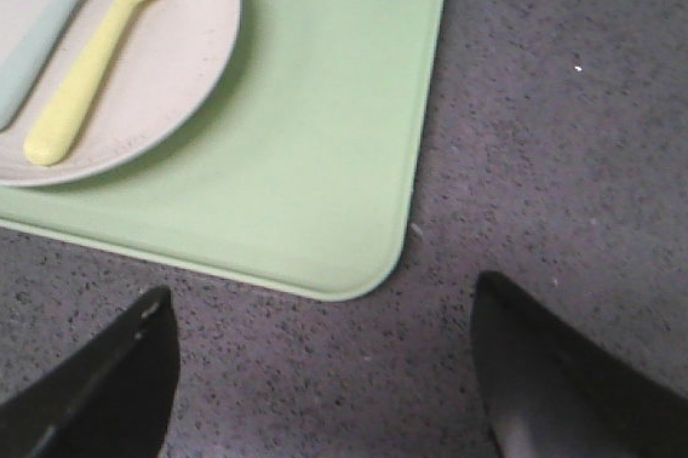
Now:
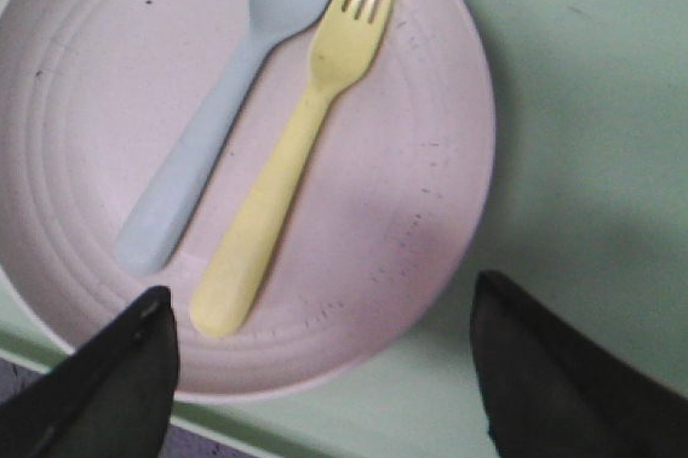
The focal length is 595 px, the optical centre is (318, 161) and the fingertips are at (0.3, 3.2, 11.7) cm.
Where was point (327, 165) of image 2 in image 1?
[135, 52]
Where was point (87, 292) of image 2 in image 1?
out of view
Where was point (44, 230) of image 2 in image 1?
out of view
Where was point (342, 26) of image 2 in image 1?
out of view
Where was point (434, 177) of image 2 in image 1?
[211, 50]
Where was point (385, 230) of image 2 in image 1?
[177, 87]
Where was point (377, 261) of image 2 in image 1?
[170, 106]
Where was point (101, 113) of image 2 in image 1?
out of view
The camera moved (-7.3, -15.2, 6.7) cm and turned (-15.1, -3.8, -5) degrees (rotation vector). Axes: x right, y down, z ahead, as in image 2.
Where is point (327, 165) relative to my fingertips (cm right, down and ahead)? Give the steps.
Match in image 1: (135, 52)
Lens distortion: small
With the camera's turn undone = (135, 52) rotated by (15.1, 3.8, 5) degrees = (181, -134)
Disparity in y = -134 - 165 = -299 px
Pixels from centre = -134 - 161 = -295 px
Depth = (focal length * move down - pixels from centre * move ahead) / disparity = (595 * (-15.2) - (-295) * 6.7) / (-299) = (-9044 - (-1976.5)) / (-299) = -7067.5 / (-299) = 23.6 cm
Right of the camera = (x - centre x) * depth / focal length = (327 - 318) * 23.6 / 595 = 0.4 cm
Down from the camera = (y - centre y) * depth / focal length = (165 - 161) * 23.6 / 595 = 0.2 cm
From the fingertips = (right, down, depth) - fingertips = (0.4, 0.2, 23.6) - (0.3, 3.2, 11.7) = (0.1, -3.0, 11.9) cm
Between the fingers? no
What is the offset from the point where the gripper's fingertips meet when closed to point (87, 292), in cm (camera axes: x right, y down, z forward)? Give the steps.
Match in image 1: out of view, so can't triangulate
Depth by eye ≈ 22.7 cm
Right of the camera = (x - centre x) * depth / focal length = (87 - 318) * 22.7 / 595 = -8.8 cm
Down from the camera = (y - centre y) * depth / focal length = (292 - 161) * 22.7 / 595 = 5.0 cm
From the fingertips = (right, down, depth) - fingertips = (-8.8, 5.0, 22.7) - (0.3, 3.2, 11.7) = (-9.1, 1.8, 11.0) cm
Between the fingers? no
